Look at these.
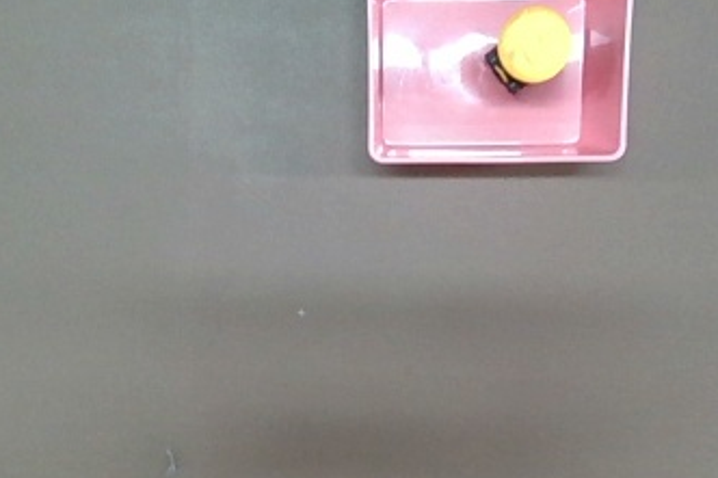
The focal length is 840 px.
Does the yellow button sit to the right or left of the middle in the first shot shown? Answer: Right.
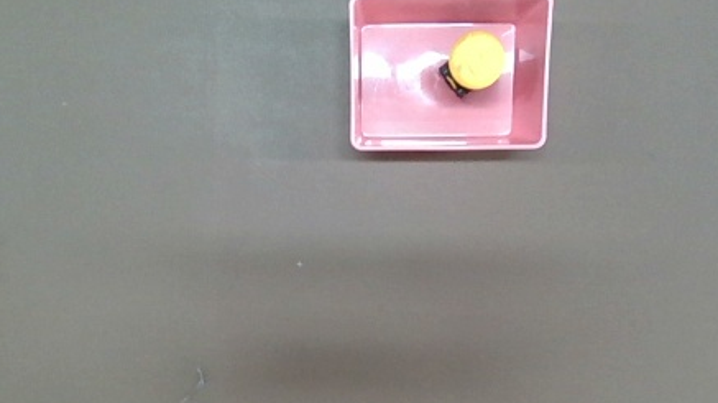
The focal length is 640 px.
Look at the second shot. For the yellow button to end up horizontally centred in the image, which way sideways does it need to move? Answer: Left.
